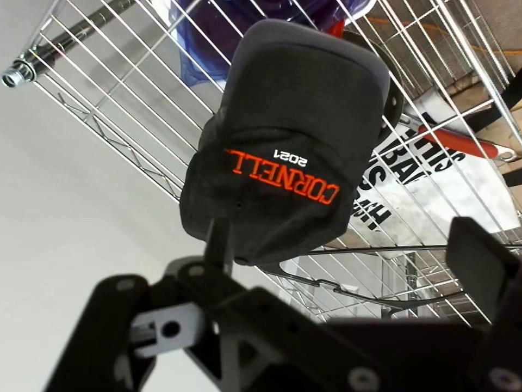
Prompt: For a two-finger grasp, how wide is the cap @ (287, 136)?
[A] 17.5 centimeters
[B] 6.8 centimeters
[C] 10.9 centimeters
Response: [A] 17.5 centimeters

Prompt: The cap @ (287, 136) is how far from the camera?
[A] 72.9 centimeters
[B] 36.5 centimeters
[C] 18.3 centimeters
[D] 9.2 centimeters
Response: [B] 36.5 centimeters

